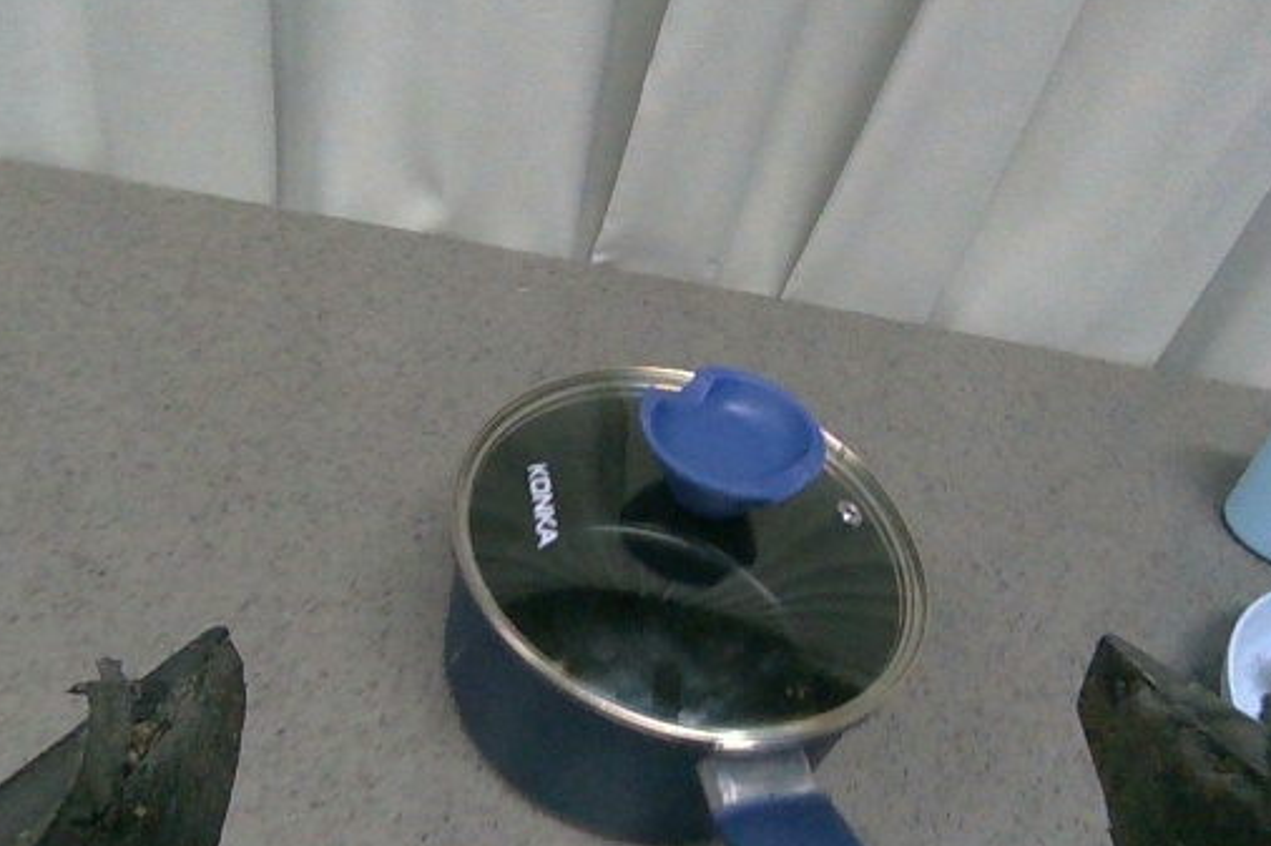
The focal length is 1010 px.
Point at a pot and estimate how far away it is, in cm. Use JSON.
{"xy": [621, 674], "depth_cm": 29.8}
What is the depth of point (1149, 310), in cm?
64.0
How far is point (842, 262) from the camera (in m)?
0.615
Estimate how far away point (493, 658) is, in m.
0.318
